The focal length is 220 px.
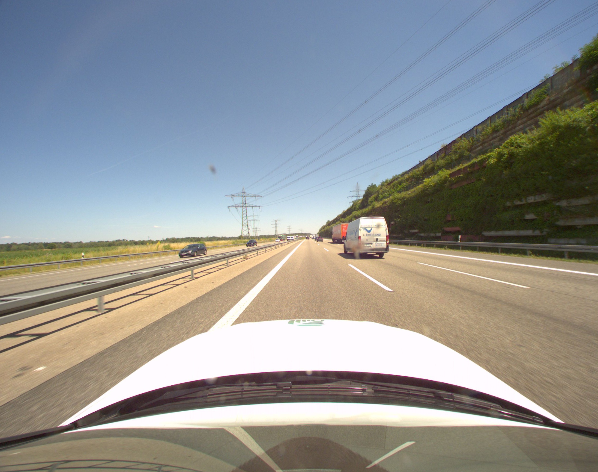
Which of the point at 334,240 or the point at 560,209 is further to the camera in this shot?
the point at 334,240

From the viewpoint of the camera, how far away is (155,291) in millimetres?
6924

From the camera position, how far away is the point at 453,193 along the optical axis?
84.7ft

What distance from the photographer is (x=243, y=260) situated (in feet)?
54.0

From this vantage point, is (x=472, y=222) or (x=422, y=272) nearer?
(x=422, y=272)

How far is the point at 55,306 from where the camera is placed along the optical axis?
12.3 feet

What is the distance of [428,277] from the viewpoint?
7.93 meters

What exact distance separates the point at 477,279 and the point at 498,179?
17.9 metres

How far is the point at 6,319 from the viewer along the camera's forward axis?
3.14 m

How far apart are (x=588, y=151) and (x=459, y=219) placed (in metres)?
11.7

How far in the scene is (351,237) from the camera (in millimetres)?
16470

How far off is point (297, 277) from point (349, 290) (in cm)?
262

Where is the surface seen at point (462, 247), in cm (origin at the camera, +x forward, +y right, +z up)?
(1976, 1404, -112)

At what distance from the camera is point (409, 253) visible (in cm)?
1821

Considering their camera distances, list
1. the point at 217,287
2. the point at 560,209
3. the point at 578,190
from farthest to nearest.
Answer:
the point at 560,209, the point at 578,190, the point at 217,287

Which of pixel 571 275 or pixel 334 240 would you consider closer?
pixel 571 275

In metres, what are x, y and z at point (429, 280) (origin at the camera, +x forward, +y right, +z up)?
(7.40, 4.16, -1.50)

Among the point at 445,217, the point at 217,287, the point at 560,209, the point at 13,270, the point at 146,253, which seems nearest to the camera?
the point at 217,287

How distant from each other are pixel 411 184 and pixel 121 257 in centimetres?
5248

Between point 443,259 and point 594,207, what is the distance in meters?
9.37

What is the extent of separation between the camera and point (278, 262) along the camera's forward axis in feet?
44.8

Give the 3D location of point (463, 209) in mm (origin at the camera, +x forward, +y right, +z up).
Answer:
(23714, 17031, 2594)

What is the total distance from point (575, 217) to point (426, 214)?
1770cm
